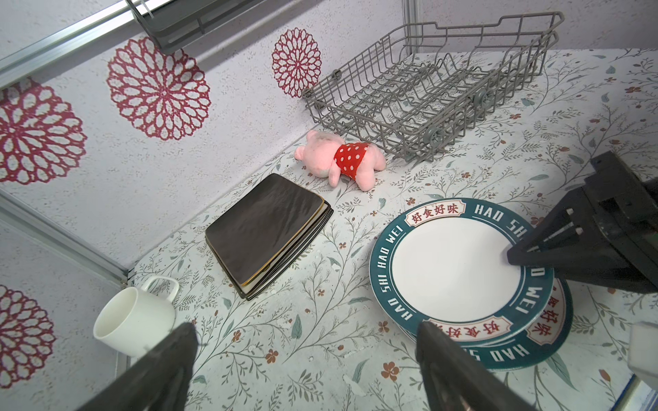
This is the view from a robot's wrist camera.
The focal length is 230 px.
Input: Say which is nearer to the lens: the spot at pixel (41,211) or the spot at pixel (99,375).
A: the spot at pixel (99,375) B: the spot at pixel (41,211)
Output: A
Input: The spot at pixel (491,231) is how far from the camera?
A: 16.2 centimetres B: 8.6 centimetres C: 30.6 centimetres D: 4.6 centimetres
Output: C
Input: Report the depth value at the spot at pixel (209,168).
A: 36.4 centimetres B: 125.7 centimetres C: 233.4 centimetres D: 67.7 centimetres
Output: D
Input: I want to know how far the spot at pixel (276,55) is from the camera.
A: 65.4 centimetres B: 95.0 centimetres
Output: A
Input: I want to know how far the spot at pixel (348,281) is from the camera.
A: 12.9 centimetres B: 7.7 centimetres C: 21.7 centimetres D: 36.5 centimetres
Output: D
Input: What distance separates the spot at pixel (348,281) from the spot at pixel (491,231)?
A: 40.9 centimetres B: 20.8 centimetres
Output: B
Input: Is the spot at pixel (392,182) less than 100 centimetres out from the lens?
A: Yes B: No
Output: A
